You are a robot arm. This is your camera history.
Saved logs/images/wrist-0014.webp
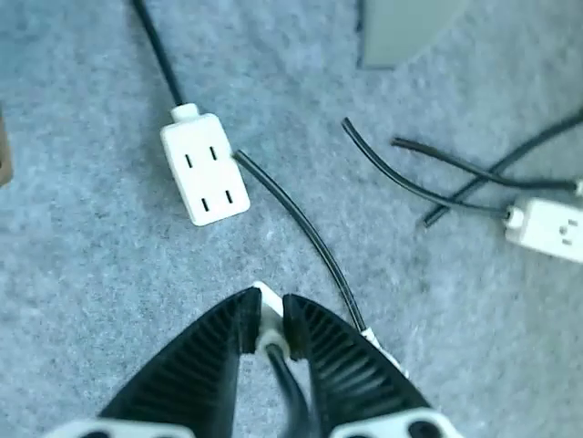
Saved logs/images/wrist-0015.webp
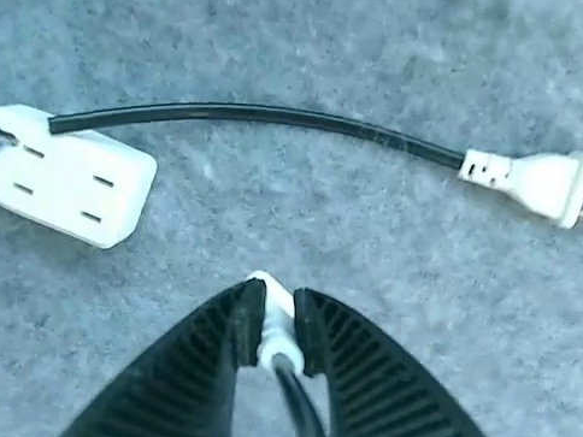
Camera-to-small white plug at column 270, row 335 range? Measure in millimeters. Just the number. 118
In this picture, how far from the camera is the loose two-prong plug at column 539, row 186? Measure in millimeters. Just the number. 168
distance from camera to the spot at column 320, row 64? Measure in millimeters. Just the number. 171
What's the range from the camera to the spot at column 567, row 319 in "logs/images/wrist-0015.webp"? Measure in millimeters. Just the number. 184
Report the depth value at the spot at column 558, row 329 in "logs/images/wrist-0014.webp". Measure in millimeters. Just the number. 286
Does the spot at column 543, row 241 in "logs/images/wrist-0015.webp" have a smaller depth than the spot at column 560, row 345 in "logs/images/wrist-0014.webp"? yes
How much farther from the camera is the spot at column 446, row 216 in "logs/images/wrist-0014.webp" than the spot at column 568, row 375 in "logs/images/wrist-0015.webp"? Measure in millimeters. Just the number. 60
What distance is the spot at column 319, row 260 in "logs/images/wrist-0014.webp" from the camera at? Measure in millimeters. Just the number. 233
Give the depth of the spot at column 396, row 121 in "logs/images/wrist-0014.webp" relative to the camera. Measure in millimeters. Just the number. 230
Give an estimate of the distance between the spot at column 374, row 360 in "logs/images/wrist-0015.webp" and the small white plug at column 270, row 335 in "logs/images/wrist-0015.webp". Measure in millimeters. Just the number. 25
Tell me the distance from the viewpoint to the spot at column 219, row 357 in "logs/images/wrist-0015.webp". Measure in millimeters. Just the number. 103
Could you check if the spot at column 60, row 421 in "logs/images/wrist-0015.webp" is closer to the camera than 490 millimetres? yes
